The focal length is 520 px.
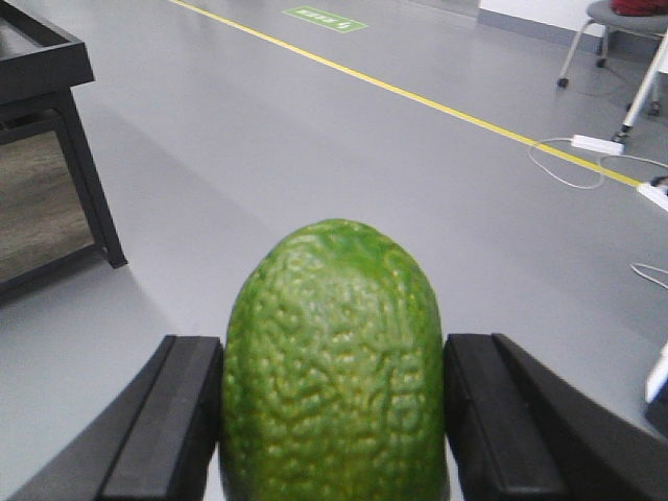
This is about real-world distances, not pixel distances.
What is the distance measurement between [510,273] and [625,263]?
42.2cm

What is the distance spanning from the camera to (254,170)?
7.523ft

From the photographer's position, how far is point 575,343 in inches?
60.13

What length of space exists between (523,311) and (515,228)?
457 millimetres

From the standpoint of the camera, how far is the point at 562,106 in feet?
9.51

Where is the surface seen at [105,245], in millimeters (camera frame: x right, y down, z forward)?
(-739, 41, 1685)

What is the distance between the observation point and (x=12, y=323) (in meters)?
1.56

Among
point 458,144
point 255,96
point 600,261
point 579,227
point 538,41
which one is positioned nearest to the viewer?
point 600,261

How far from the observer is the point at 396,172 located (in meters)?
2.31

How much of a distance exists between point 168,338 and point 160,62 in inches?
141.49

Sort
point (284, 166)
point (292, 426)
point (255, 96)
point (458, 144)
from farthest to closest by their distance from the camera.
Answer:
point (255, 96) > point (458, 144) > point (284, 166) > point (292, 426)

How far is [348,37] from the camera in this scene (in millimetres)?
3859

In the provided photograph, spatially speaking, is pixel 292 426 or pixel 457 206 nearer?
pixel 292 426

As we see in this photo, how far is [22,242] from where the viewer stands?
4.909ft

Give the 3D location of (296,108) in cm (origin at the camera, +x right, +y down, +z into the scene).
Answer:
(-19.7, -69.3, 284.1)

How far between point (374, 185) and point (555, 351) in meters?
1.02

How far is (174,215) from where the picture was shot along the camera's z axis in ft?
6.58

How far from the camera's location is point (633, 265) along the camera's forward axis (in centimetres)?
181.1

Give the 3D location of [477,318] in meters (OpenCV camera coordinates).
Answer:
(0.452, 0.268, 1.606)

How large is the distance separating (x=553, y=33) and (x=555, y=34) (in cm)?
1.9

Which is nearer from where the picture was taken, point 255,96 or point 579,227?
point 579,227

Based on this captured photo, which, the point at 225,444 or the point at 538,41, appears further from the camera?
the point at 538,41
